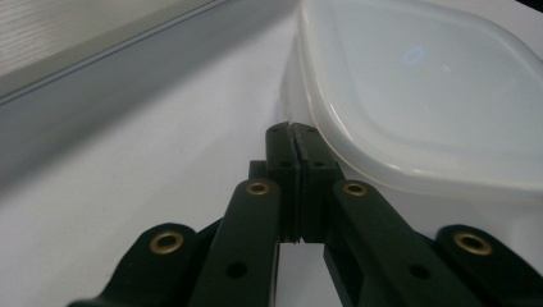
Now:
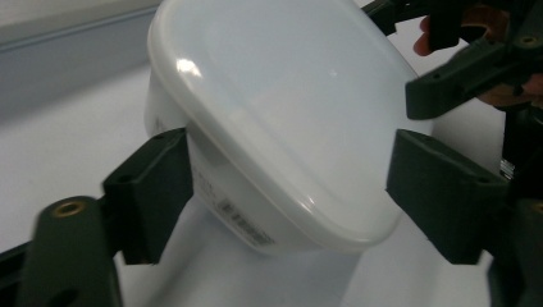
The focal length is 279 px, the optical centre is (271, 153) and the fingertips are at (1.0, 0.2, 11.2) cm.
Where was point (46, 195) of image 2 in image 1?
[134, 218]
